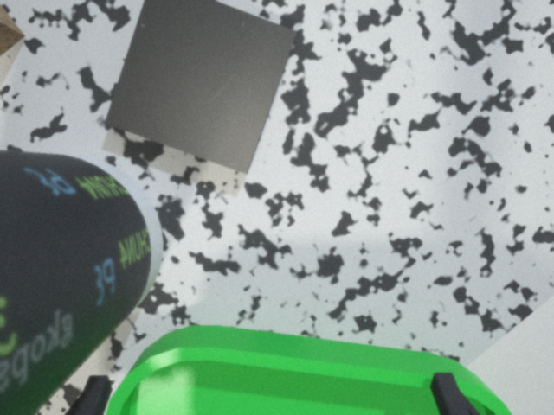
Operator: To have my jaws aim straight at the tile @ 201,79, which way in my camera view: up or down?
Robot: up
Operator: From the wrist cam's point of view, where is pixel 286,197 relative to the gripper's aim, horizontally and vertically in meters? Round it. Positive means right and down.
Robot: 0.01, -0.04
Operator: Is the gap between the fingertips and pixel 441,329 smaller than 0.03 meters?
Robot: no
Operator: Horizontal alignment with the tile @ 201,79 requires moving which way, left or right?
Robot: left
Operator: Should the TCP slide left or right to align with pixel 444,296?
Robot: right
